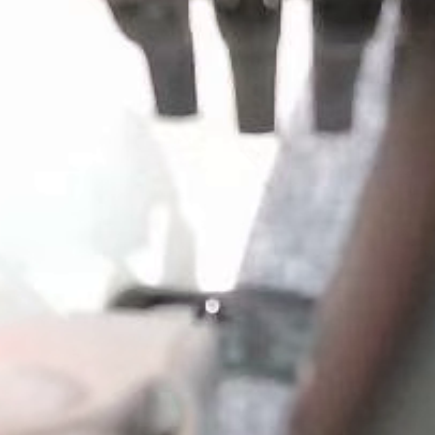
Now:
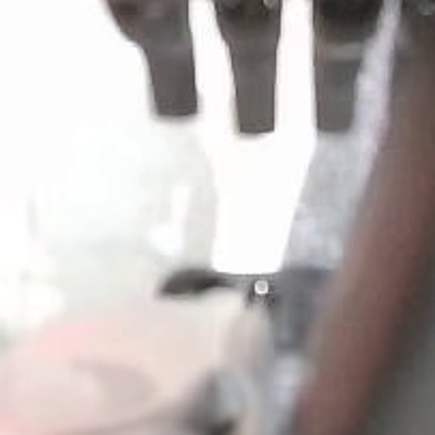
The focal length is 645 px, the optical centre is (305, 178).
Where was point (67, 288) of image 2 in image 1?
[12, 303]
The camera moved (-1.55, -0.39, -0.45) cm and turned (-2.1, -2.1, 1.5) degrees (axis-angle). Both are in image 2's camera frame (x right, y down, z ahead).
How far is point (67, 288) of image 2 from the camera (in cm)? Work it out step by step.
Match in image 1: (12, 303)
Lens distortion: small
Corrected for the turn = (12, 303) rotated by (2.1, 2.1, -1.5) degrees = (45, 284)
Shift in x = 45 - 67 = -22 px
Pixels from centre = 45 - 305 = -260 px
Depth = (focal length × move right - pixels from centre × move ahead) / shift = (645 × (-1.55) - (-260) × (-0.45)) / (-22) = (-999.75 - 117) / (-22) = -1116.75 / (-22) = 50.8 cm
